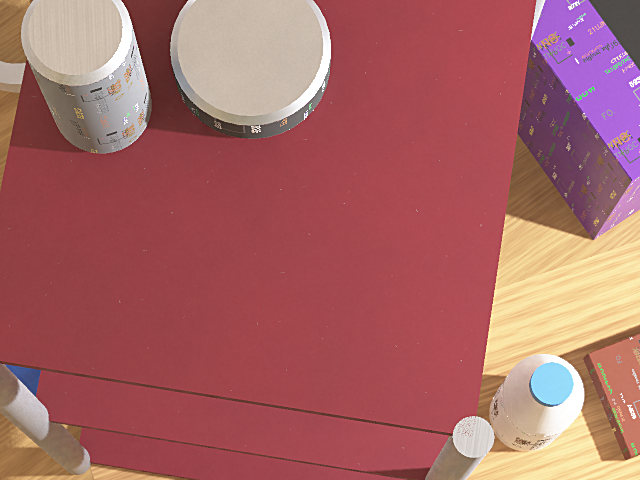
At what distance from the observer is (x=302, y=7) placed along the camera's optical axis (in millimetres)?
1064

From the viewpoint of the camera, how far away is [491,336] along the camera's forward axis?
1.592 m

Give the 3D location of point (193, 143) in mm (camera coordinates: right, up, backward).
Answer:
(-68, 52, -1084)

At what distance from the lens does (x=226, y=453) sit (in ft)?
5.119

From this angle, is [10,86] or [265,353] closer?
[265,353]

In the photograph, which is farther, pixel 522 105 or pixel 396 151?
pixel 522 105

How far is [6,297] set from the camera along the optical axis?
106.5 cm

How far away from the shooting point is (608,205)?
1.508 metres

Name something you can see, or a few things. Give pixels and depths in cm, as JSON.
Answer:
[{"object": "bottle", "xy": [536, 402], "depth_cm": 142.9}]

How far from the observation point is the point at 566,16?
4.735ft

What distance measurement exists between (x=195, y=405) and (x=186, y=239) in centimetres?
26.2

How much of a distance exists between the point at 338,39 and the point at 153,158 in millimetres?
120

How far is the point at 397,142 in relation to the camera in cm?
108.5

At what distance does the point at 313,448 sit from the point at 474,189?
0.956ft

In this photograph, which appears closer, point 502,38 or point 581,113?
point 502,38

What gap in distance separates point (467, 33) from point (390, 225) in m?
0.116

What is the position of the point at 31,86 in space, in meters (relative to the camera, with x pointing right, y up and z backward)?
(-0.156, 0.083, -1.090)

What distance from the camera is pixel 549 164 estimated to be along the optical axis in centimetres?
159.3
